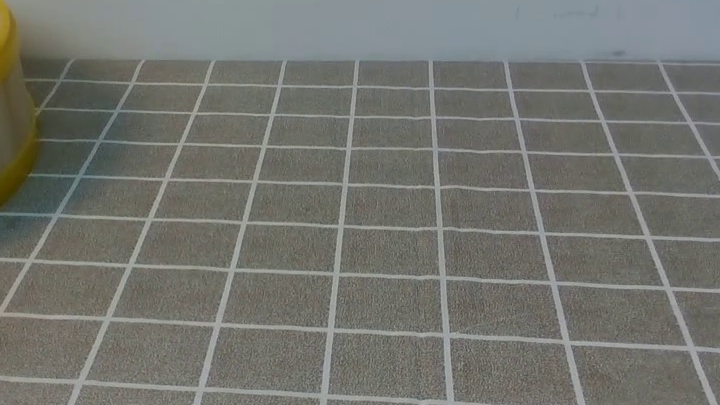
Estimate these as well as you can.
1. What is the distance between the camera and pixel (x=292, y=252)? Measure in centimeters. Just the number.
41.5
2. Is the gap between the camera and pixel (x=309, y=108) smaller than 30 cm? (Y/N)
N
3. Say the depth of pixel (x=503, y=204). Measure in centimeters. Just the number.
45.7
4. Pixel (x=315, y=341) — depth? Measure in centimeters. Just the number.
36.3
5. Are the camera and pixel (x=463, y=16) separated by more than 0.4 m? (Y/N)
Y
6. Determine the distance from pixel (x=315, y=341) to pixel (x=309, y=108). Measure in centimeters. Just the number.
21.3
